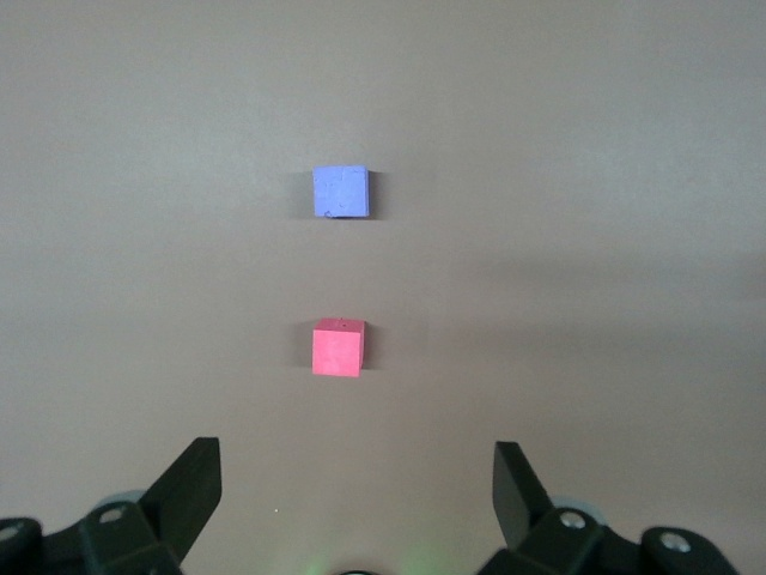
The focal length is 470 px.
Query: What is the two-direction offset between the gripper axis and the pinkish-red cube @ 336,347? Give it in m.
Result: 0.053 left and 0.044 down
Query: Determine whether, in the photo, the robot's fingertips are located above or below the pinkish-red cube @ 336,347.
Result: below
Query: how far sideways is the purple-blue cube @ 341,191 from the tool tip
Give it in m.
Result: 0.044 left
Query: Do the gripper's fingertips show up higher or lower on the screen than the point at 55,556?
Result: higher
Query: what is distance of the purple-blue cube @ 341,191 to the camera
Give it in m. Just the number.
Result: 0.550
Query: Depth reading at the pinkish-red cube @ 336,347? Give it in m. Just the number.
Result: 0.585
